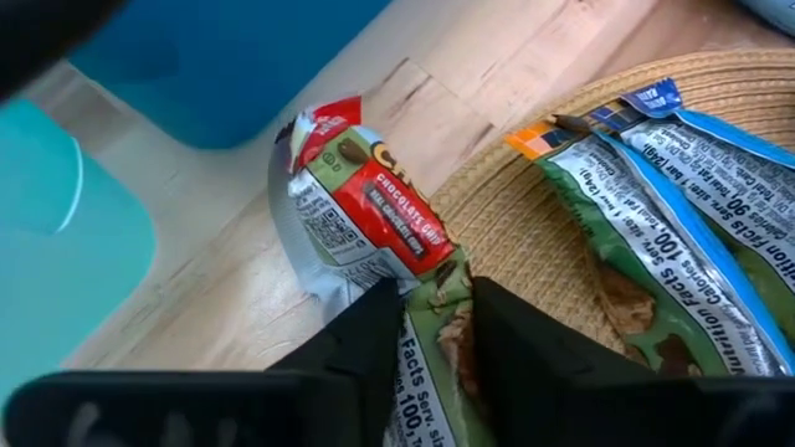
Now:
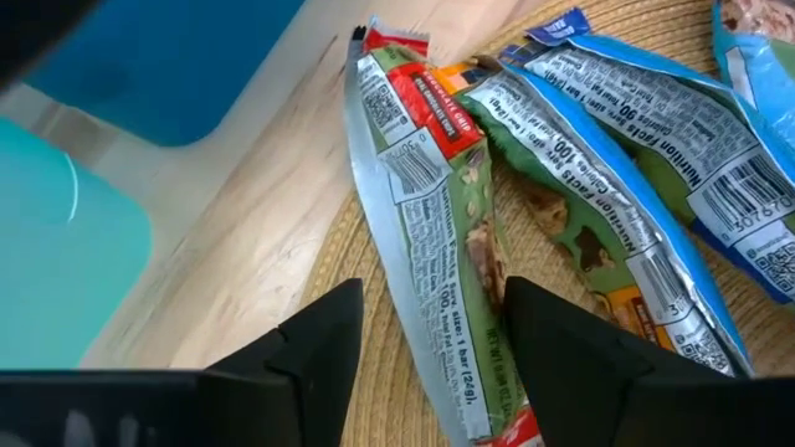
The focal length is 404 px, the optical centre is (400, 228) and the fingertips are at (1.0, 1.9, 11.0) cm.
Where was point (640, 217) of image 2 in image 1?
[759, 342]
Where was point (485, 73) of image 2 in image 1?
[569, 137]
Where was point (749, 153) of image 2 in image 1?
out of view
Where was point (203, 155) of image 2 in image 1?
[234, 164]
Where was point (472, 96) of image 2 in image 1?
[558, 163]
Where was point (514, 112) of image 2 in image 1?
[607, 189]
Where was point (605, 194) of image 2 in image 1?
[715, 305]
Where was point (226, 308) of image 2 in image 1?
[229, 354]
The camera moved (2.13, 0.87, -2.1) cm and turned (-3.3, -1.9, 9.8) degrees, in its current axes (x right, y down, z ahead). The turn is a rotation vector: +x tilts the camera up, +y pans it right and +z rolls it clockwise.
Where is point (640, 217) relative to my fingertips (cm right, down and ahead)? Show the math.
In image 1: (759, 342)
Lens distortion: small
With the camera's turn undone = (759, 342) rotated by (3.3, 1.9, -9.8) degrees = (792, 256)
Disparity in x = 792 − 640 = 152 px
Pixels from centre = 792 − 400 = 392 px
Depth = (focal length × move right − pixels from centre × move ahead) ÷ disparity = (404 × 2.13 − 392 × (-2.1)) ÷ 152 = (860.52 − (-823.2)) ÷ 152 = 1683.72 ÷ 152 = 11.1 cm
Right of the camera = (x − centre x) × depth ÷ focal length = (640 − 400) × 11.1 ÷ 404 = 6.6 cm
Down from the camera = (y − centre y) × depth ÷ focal length = (217 − 228) × 11.1 ÷ 404 = -0.3 cm
From the fingertips = (right, down, depth) − fingertips = (6.6, -0.3, 11.1) − (1.0, 1.9, 11.0) = (5.6, -2.2, 0.1) cm
Between the fingers? no
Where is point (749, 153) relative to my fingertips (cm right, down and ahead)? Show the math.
In image 1: out of view, so can't triangulate
Depth ≈ 11.0 cm
Right of the camera = (x − centre x) × depth ÷ focal length = (749 − 400) × 11.0 ÷ 404 = 9.5 cm
Down from the camera = (y − centre y) × depth ÷ focal length = (153 − 228) × 11.0 ÷ 404 = -2.0 cm
From the fingertips = (right, down, depth) − fingertips = (9.5, -2.0, 11.0) − (1.0, 1.9, 11.0) = (8.5, -3.9, 0.0) cm
Between the fingers? no
